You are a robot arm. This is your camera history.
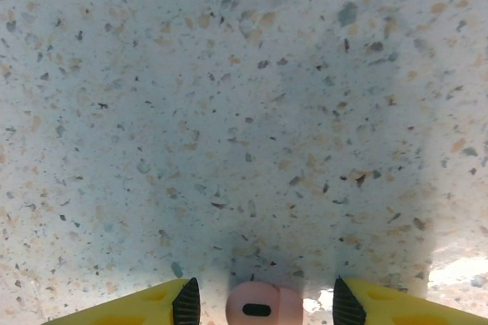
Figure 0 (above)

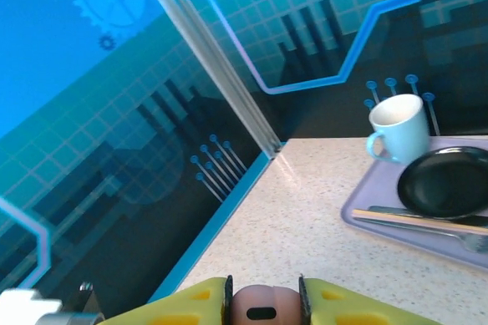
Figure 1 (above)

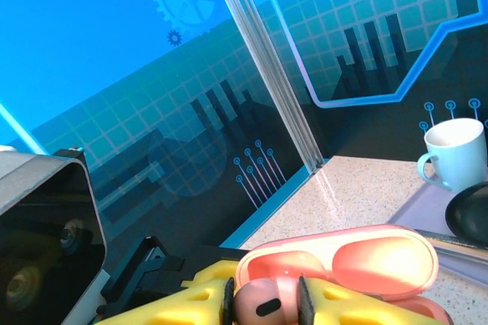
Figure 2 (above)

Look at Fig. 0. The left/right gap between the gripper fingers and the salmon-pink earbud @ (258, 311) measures 0.2 cm left.
